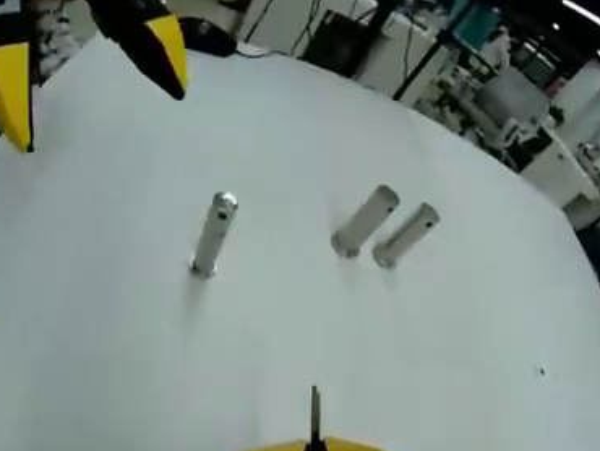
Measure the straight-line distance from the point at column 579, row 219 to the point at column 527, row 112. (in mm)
1565
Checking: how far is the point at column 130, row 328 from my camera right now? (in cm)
16.9
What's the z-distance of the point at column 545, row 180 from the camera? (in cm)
274.3
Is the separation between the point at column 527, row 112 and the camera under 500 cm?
Yes.
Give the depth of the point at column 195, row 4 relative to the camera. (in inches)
106.7
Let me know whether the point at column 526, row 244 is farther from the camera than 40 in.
No.
